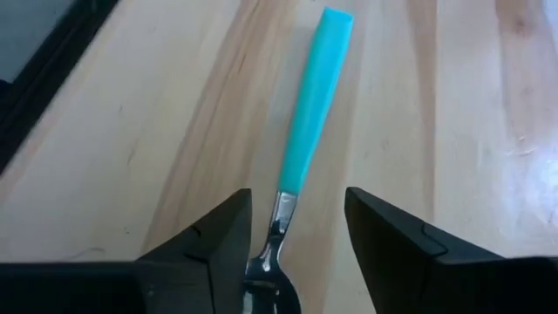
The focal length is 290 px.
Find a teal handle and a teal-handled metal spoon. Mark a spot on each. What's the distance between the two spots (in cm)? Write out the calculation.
Teal handle: pixel (332, 36), depth ~ 14.9 cm
Teal-handled metal spoon: pixel (270, 292), depth ~ 10.5 cm
Difference in the image plane ~ 11.8 cm
Depth difference = 14.9 - 10.5 = 4.4 cm
Straight-line distance = sqrt(difference in the image plane**2 + depth difference**2) = sqrt(11.8**2 + 4.4**2) = 12.6 cm
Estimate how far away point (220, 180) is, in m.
0.126
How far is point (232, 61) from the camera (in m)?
0.151
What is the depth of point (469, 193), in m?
0.141
